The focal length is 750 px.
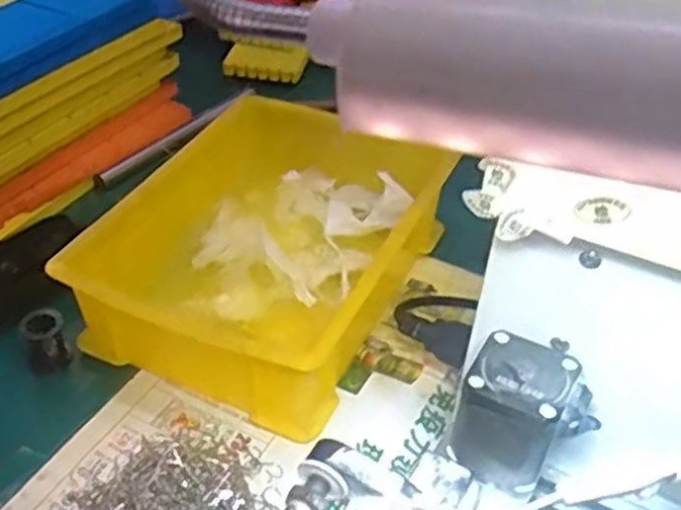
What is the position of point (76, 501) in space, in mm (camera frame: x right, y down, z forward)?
(-142, 133, 384)

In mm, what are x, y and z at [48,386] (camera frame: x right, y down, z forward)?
(-181, 82, 446)

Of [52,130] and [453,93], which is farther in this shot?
[52,130]

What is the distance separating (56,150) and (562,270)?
0.41 m

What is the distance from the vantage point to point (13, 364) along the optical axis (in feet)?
1.49

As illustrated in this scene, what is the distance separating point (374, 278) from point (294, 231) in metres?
0.11

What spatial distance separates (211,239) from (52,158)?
158 millimetres

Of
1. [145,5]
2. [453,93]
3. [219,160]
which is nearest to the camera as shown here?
[453,93]

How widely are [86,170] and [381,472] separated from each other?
1.418ft

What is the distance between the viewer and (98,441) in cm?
41.8

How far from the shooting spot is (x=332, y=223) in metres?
0.53

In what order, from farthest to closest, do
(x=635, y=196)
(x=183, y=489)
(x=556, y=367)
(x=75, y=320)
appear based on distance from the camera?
1. (x=75, y=320)
2. (x=183, y=489)
3. (x=556, y=367)
4. (x=635, y=196)

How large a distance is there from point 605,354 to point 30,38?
0.44 meters

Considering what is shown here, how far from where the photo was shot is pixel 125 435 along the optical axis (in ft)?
1.38

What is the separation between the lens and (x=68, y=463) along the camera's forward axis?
0.41 metres

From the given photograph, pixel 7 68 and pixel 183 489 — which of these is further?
pixel 7 68

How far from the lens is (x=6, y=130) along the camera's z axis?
52.6 centimetres

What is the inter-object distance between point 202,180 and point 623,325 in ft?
1.01

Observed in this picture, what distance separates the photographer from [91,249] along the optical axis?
44.8 centimetres

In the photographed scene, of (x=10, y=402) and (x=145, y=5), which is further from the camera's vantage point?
(x=145, y=5)

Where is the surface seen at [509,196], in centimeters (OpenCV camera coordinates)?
(6.0, -2.0, 27.5)

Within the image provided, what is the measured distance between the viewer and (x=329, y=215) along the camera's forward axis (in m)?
0.54

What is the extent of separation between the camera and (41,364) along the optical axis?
1.494ft
